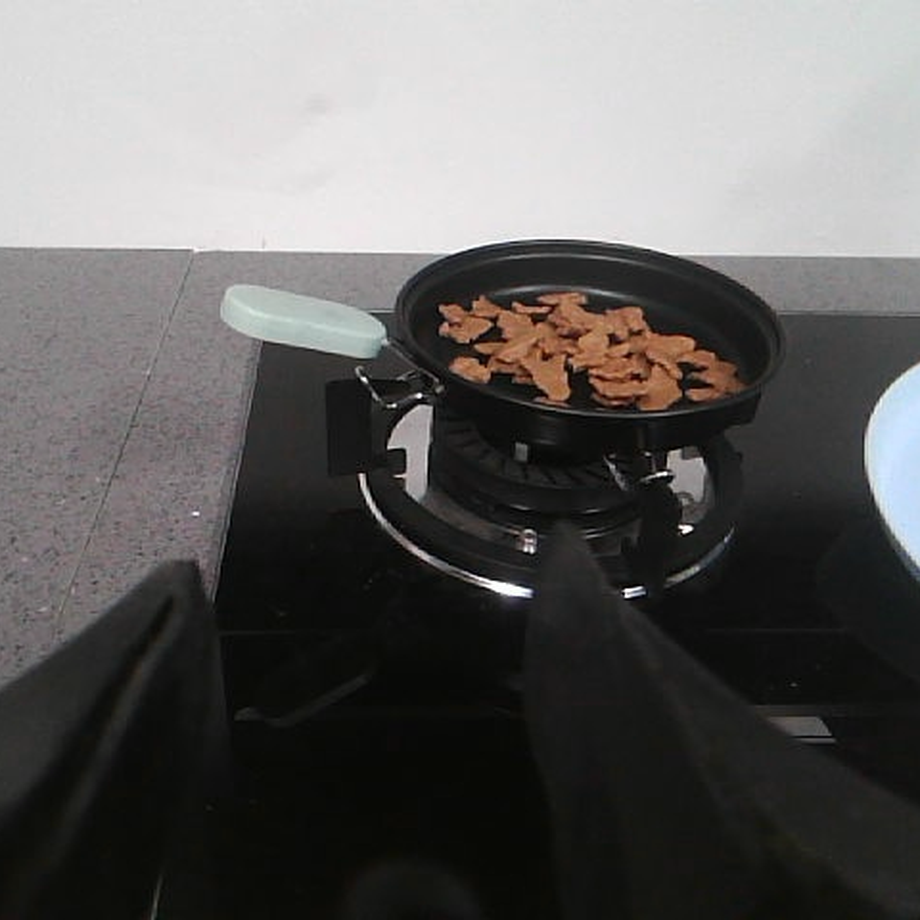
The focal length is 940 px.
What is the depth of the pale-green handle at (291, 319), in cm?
35.7
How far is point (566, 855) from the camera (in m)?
0.107
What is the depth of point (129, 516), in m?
0.427
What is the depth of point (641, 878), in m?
0.085
